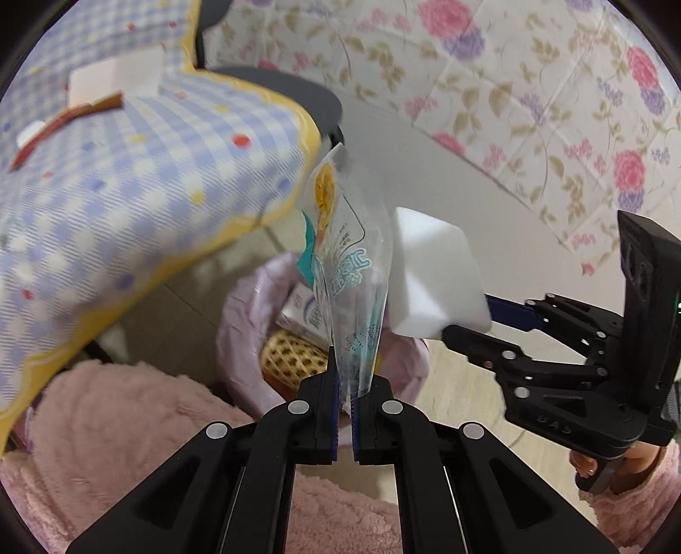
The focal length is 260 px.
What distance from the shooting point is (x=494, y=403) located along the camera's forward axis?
26.36 inches

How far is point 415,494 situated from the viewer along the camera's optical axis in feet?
0.14

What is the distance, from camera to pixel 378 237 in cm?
9.5

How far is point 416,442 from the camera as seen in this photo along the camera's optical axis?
0.06 metres

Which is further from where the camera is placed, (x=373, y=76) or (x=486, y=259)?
(x=486, y=259)

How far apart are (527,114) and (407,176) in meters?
0.32

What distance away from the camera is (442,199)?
56.3 cm

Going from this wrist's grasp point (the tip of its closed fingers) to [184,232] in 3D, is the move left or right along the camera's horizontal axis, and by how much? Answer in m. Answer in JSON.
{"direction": "left", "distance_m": 0.121}

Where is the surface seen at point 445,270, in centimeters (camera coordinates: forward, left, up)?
(17.1, -7.1, 1.4)

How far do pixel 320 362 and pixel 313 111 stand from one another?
1.086ft

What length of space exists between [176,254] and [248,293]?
0.457 ft

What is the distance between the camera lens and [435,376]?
65.9 cm

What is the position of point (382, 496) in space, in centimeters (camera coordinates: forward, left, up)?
(45.8, -9.1, -46.9)

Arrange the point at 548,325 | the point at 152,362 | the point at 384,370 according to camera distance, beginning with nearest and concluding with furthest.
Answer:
the point at 548,325, the point at 384,370, the point at 152,362

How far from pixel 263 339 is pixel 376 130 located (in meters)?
0.50

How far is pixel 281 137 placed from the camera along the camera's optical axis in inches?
8.04

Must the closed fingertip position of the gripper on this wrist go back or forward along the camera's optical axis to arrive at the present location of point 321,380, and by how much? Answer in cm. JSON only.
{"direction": "back", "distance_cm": 4.0}

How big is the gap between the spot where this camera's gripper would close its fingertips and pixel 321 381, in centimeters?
4.1

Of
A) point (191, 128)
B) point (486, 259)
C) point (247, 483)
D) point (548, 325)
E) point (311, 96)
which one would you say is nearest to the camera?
point (247, 483)

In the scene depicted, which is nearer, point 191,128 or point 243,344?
point 191,128

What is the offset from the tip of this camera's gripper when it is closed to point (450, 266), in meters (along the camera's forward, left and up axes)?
(0.045, -0.076, 0.051)

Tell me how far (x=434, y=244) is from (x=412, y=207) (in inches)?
18.92

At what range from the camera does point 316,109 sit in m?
0.24

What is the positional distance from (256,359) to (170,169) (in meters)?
0.24

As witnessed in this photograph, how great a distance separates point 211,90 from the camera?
0.22 metres

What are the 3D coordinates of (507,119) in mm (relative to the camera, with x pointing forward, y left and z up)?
(360, -325, 335)

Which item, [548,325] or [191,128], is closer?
[548,325]
